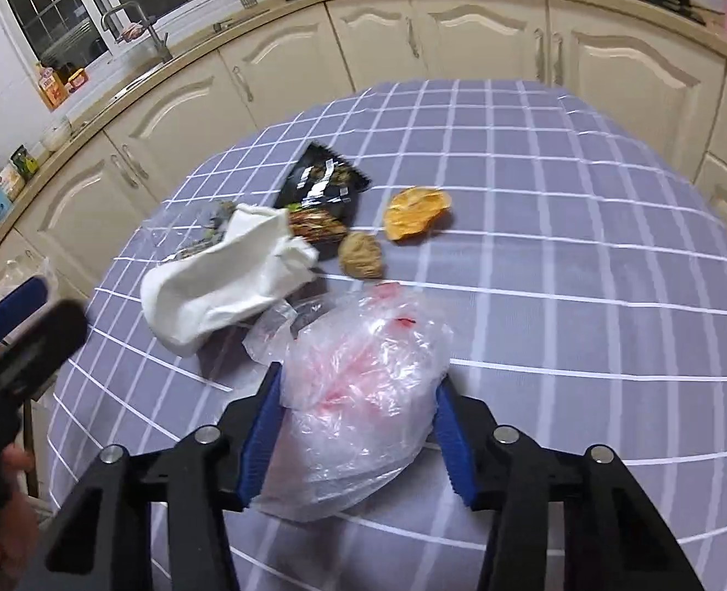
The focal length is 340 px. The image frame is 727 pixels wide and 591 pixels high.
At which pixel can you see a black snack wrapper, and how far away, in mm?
(323, 184), 205 mm

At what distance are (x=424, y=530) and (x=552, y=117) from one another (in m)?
0.298

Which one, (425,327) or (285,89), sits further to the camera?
(285,89)

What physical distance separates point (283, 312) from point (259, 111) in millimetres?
1124

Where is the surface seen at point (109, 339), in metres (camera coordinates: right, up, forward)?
(-0.207, -0.038, 0.218)

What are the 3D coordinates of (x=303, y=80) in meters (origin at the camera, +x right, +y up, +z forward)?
(-0.216, 0.781, 1.040)

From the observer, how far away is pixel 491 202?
0.617ft

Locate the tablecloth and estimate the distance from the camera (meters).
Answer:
(575, 277), 0.147 meters

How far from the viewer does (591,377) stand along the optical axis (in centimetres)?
12.0

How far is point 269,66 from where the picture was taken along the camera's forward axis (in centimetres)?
93.1

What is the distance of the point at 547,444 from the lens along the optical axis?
11.2cm

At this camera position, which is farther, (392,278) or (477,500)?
(392,278)

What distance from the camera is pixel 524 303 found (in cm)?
14.9

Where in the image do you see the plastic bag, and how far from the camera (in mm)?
[361, 392], 104 mm

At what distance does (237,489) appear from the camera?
0.202 feet

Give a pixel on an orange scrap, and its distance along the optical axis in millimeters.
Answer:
(417,211), 187 millimeters

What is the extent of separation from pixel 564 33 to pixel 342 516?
857mm

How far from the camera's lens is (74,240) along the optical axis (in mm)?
800

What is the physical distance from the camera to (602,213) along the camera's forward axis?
0.162 meters

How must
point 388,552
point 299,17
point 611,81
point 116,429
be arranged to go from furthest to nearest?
point 299,17 → point 611,81 → point 116,429 → point 388,552

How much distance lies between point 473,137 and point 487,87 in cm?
10.3
